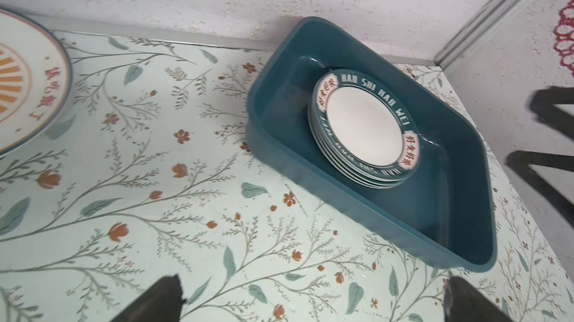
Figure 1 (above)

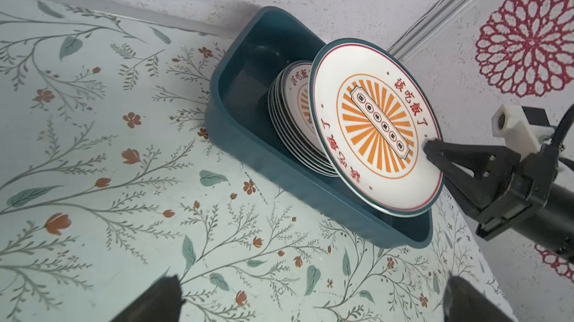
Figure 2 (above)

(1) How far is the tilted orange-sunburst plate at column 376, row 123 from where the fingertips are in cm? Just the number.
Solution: 21.8
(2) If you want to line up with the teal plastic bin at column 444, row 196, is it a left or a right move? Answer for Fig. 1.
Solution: right
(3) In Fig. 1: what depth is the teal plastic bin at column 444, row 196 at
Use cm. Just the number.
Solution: 44.7
